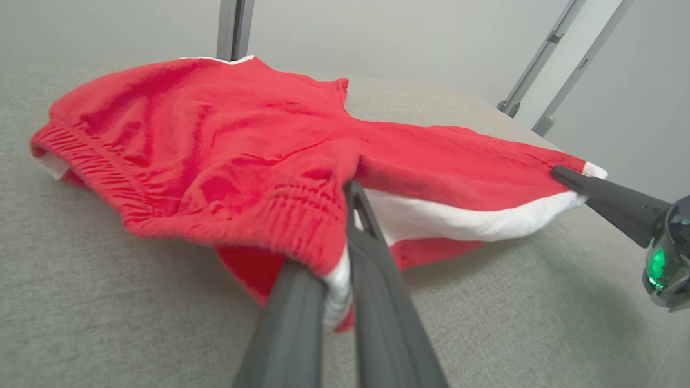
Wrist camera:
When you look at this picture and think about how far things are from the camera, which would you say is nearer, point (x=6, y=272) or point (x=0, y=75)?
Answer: point (x=6, y=272)
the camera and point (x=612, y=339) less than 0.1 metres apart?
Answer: no
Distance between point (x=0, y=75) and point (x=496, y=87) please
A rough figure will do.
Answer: around 1.28 metres
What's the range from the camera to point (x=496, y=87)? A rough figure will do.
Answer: around 1.14 metres
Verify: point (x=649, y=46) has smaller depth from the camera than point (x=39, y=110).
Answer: no
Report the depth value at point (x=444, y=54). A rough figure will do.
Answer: around 0.91 metres
